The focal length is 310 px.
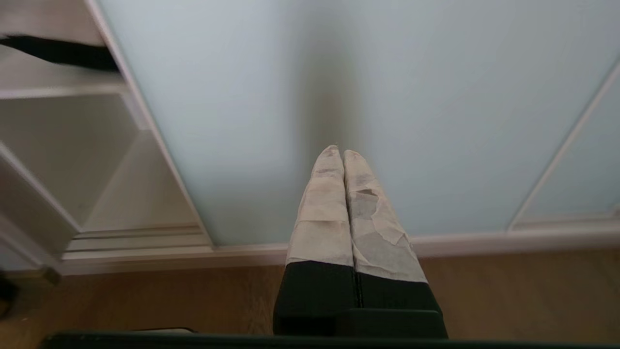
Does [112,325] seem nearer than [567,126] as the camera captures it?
No

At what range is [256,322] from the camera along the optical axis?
2.697ft

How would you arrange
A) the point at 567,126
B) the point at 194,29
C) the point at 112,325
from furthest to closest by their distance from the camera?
the point at 112,325
the point at 567,126
the point at 194,29

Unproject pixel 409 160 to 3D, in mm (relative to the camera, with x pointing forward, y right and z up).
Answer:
(667, 208, 32)

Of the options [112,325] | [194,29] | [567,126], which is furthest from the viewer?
[112,325]

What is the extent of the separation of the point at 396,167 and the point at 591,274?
0.685m

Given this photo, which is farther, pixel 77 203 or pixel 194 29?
pixel 77 203

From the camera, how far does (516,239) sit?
0.868 meters

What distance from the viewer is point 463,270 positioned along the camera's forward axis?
2.881ft

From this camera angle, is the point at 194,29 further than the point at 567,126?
No

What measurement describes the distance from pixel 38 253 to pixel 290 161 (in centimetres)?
71.5

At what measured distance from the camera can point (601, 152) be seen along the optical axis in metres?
0.676

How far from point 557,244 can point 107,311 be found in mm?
1287

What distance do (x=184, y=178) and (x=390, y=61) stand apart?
0.484 m

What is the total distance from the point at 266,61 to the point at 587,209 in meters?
0.897

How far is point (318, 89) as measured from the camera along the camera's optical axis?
1.802ft

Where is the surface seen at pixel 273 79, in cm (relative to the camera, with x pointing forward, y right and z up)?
(53.4, -6.5, 16.5)

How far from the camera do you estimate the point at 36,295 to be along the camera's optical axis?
0.880 meters

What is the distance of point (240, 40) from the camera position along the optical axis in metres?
0.489

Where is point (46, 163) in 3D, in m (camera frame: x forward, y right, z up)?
(0.801, -0.689, 0.032)

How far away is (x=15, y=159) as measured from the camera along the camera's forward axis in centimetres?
73.0

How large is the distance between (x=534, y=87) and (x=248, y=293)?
0.826 m

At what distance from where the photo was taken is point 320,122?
59.5 cm
